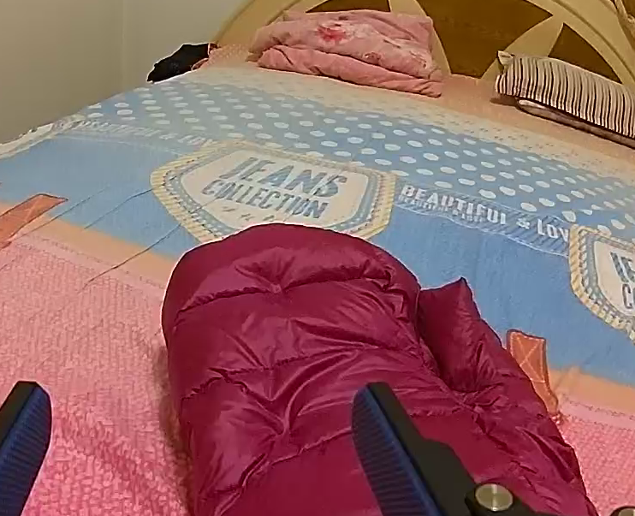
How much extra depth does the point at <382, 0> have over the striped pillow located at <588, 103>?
Roughly 31 centimeters.
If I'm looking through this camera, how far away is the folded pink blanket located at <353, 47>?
It's roughly 140 centimeters from the lens.
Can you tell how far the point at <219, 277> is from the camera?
The point at <219, 277> sits about 33 centimeters away.
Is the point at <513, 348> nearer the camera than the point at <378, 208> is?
Yes
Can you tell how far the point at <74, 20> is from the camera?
Depth: 172 centimeters.
